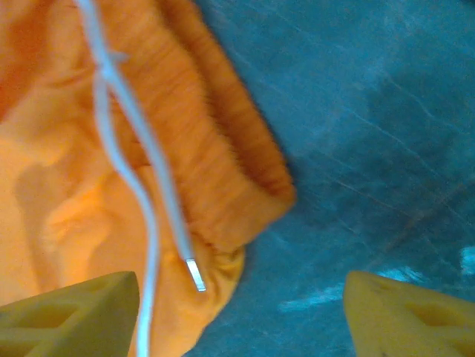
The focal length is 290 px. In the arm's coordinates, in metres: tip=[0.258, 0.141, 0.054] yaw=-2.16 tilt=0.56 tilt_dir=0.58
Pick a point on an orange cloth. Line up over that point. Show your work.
Orange cloth: pixel (73, 227)
Going straight down, the gripper lands at: (289, 235)
Offset right in the image ≈ -0.120 m
Offset up in the image ≈ -0.012 m (measured in the arm's xy plane; from this camera angle, the point appears above the landing spot)
Image right, in the arm's axes = (cos(yaw), sin(yaw)) = (cos(-2.16), sin(-2.16)) = (-0.556, -0.831)
Image up, in the arm's axes = (-sin(yaw), cos(yaw)) = (0.831, -0.556)
Move = offset right × image right + offset up × image up = -0.120 × (-0.556, -0.831) + (-0.012) × (0.831, -0.556) = (0.057, 0.106) m
Target = tip + move = (0.258, 0.141) + (0.057, 0.106) = (0.315, 0.247) m
Distance to move = √(0.057² + 0.106²) = 0.120 m
Lined up already (within 0.02 m)? 0.120 ≥ 0.02, so no
